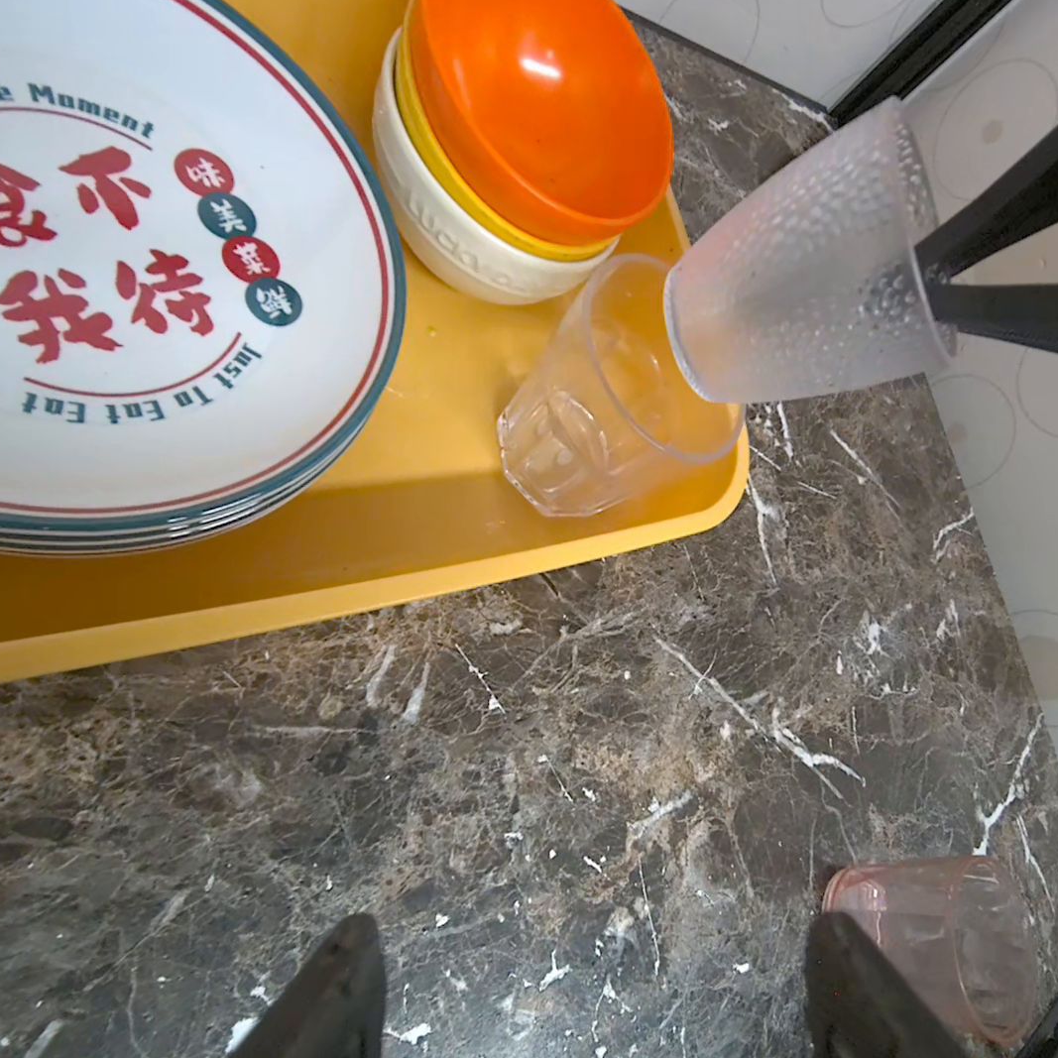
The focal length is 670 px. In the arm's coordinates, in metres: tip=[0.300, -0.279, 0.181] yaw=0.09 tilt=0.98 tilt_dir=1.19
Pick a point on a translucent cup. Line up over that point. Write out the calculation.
Translucent cup: at (606, 428)
Where the gripper would land: (302, 900)
Error right in the picture ≈ 0.069 m
Error up in the picture ≈ 0.154 m
Picture right, in the arm's axes = (cos(yaw), sin(yaw)) = (cos(0.09), sin(0.09)) = (0.996, 0.090)
Picture up, in the arm's axes = (-sin(yaw), cos(yaw)) = (-0.090, 0.996)
Move = error right × picture right + error up × picture up = 0.069 × (0.996, 0.090) + 0.154 × (-0.090, 0.996) = (0.055, 0.160) m
Goal = tip + move = (0.300, -0.279) + (0.055, 0.160) = (0.355, -0.119) m
Distance to move = √(0.055² + 0.160²) = 0.169 m
Lined up before moving (within 0.02 m)? 0.169 ≥ 0.02, so no
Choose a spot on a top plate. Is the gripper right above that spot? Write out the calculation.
Top plate: at (31, 275)
Where the gripper would land: (302, 900)
Error right in the picture ≈ -0.109 m
Error up in the picture ≈ 0.167 m
Picture right, in the arm's axes = (cos(yaw), sin(yaw)) = (cos(0.09), sin(0.09)) = (0.996, 0.090)
Picture up, in the arm's axes = (-sin(yaw), cos(yaw)) = (-0.090, 0.996)
Move = error right × picture right + error up × picture up = -0.109 × (0.996, 0.090) + 0.167 × (-0.090, 0.996) = (-0.124, 0.157) m
Goal = tip + move = (0.300, -0.279) + (-0.124, 0.157) = (0.176, -0.122) m
Distance to move = √((-0.124)² + 0.157²) = 0.200 m
Lined up (within 0.02 m)? 0.200 ≥ 0.02, so no
